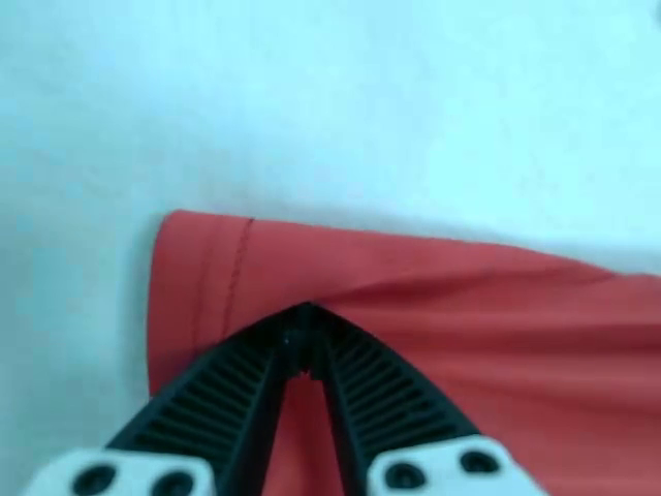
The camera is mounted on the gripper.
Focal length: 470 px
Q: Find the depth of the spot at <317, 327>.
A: 11.8 cm
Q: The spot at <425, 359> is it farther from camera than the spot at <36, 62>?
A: yes
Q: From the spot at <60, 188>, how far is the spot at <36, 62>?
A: 3.0 cm
